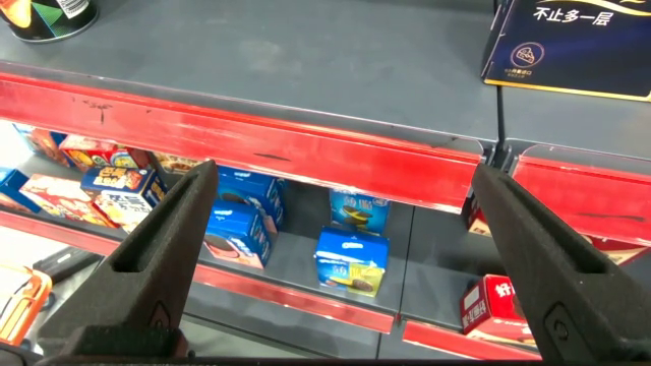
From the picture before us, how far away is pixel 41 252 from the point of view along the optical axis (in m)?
1.138

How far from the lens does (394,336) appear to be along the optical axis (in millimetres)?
623

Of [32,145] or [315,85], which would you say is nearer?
[315,85]

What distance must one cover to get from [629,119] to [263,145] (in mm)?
229

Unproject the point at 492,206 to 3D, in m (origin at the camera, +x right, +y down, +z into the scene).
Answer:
(0.054, 0.008, 0.106)

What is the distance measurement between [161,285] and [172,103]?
0.189 metres

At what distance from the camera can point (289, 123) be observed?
8.60 inches

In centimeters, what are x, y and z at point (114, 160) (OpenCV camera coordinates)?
(-41.0, -4.3, 64.8)

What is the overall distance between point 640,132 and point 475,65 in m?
0.104

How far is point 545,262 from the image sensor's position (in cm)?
8.1

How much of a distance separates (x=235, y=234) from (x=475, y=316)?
0.383 metres

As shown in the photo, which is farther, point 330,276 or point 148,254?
point 330,276

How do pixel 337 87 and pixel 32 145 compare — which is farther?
pixel 32 145

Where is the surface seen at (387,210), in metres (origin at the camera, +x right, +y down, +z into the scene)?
(0.107, 0.049, 0.562)

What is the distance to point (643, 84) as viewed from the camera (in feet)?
0.650

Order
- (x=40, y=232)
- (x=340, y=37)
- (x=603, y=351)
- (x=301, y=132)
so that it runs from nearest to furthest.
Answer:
1. (x=603, y=351)
2. (x=301, y=132)
3. (x=340, y=37)
4. (x=40, y=232)

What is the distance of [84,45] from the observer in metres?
0.271

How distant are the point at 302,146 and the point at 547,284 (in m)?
0.167

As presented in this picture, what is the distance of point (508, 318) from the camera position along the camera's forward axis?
1.437 feet

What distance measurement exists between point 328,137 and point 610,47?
0.170 meters

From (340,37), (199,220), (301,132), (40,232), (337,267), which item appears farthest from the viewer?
(40,232)

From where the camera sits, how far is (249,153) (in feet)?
0.787

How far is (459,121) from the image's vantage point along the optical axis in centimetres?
20.6
